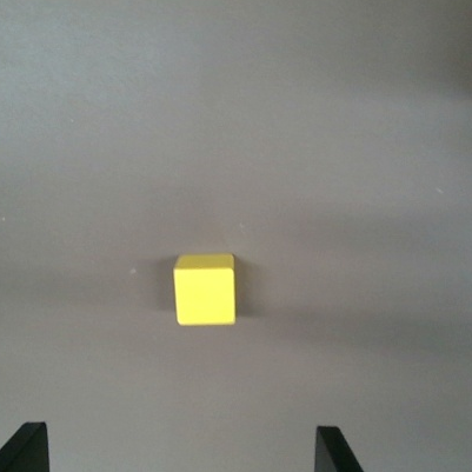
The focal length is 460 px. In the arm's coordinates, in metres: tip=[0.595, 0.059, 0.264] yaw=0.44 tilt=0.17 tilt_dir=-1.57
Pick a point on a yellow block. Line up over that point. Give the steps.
Yellow block: at (204, 276)
Spot straight below the gripper: (220, 270)
Offset right in the image ~ -0.013 m
Offset up in the image ~ -0.005 m
Image right, in the arm's axes = (cos(yaw), sin(yaw)) = (cos(0.44), sin(0.44)) = (0.905, 0.426)
Image up, in the arm's axes = (-sin(yaw), cos(yaw)) = (-0.426, 0.905)
Move = offset right * image right + offset up * image up = -0.013 * (0.905, 0.426) + (-0.005) * (-0.426, 0.905) = (-0.010, -0.010) m
Goal = tip + move = (0.595, 0.059) + (-0.010, -0.010) = (0.585, 0.049) m
Length of the move = sqrt((-0.010)**2 + (-0.010)**2) = 0.014 m
Already lined up (within 0.02 m)? 0.014 < 0.02, so yes
